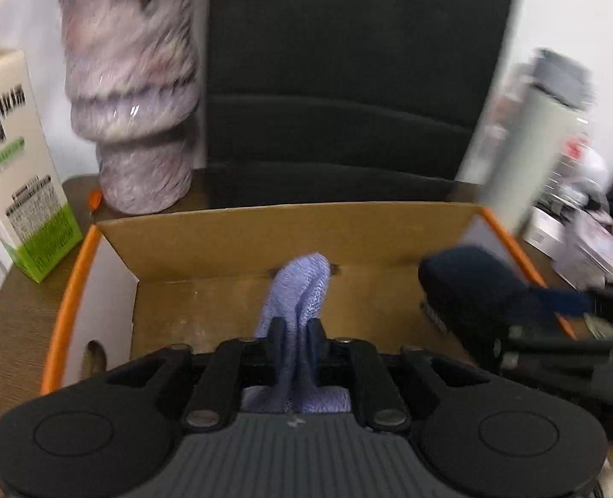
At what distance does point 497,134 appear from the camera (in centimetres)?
38.3

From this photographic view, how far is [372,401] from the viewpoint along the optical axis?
0.214 feet

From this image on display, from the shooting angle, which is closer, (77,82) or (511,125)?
(77,82)

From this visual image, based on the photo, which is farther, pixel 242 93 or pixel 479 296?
pixel 242 93

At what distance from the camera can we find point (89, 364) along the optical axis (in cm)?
14.6

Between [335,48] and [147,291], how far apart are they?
0.805 ft

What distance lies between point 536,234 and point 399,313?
25.1 cm

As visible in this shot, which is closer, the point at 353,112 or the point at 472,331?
the point at 472,331

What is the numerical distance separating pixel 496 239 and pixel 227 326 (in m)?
0.236

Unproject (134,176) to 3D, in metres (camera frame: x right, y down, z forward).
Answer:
(-0.166, -0.070, 0.269)

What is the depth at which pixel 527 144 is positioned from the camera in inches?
9.66

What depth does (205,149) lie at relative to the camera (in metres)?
0.261

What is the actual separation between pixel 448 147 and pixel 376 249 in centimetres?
12.4

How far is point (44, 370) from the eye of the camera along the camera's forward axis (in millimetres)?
169

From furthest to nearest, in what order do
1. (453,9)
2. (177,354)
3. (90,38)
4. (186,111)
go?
(186,111)
(453,9)
(90,38)
(177,354)

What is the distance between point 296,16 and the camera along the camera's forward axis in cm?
19.1

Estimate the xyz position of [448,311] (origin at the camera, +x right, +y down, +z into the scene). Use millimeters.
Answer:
(88, 39, 180)

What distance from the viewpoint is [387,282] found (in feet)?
0.896

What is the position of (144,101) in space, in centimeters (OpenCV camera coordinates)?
(-13.2, -12.0, 21.5)

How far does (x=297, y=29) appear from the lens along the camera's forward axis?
0.198m

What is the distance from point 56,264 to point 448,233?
1.234 ft

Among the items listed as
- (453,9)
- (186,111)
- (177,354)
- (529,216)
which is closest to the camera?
(177,354)

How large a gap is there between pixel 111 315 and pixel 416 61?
30.1cm
